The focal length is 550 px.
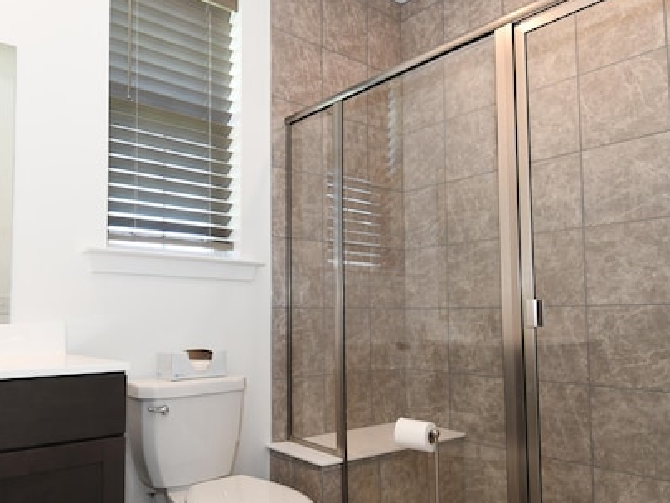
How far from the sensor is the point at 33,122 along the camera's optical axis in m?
1.78

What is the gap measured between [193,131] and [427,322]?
47.4 inches

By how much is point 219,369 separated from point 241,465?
0.50 metres

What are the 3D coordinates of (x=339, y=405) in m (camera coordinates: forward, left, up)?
(2.27, -0.01, -0.64)

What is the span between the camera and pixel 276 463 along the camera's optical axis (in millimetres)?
2242

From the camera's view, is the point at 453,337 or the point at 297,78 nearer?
the point at 453,337

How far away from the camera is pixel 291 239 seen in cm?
247

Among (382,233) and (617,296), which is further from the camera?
(382,233)

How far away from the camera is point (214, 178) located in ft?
7.59

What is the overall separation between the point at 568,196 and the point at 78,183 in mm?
1601

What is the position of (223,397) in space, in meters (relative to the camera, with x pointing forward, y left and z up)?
(1.86, 0.39, -0.51)

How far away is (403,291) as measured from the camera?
2195 millimetres

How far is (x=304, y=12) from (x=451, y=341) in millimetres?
1686

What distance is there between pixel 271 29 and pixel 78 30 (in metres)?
0.89

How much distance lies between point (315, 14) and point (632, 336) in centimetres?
195

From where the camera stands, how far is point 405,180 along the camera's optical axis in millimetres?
2286

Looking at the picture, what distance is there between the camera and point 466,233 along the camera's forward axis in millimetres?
1962

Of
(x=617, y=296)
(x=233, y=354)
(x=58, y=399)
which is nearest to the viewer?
(x=58, y=399)

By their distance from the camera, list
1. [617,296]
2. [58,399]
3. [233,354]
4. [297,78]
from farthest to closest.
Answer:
[297,78] > [233,354] > [617,296] > [58,399]

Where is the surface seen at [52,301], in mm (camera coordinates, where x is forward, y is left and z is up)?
(1737, 938, -164)

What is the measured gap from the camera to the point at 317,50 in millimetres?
2722

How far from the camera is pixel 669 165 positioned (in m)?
1.76
